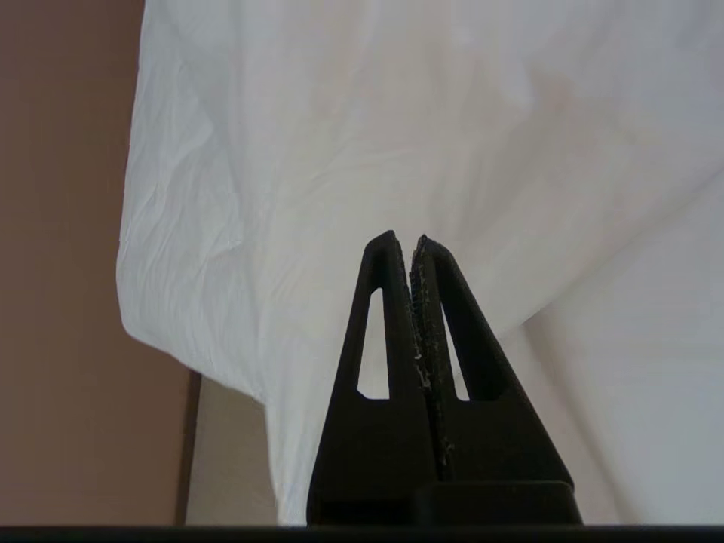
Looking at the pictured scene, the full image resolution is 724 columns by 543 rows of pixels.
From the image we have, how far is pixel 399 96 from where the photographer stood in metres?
0.269

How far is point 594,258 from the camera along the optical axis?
0.235 metres

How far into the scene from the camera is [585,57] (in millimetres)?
234

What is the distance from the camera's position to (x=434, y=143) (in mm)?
257

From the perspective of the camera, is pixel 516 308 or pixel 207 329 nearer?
pixel 516 308

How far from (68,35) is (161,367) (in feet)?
3.449

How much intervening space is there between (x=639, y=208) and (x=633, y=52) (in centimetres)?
7.4

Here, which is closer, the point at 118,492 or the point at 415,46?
the point at 415,46

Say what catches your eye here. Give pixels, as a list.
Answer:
- duvet (682, 392)

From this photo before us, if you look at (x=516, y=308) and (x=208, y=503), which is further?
(x=208, y=503)

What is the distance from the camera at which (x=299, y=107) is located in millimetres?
294

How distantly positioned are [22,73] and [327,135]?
1444 mm

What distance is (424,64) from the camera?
267mm

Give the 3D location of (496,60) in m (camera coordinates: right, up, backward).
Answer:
(0.069, 0.109, -0.249)

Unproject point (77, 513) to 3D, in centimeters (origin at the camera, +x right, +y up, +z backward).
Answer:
(-89.9, -76.3, -153.8)

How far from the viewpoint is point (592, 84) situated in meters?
0.234

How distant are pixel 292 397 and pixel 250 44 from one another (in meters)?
0.225

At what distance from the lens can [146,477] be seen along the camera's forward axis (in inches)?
67.05
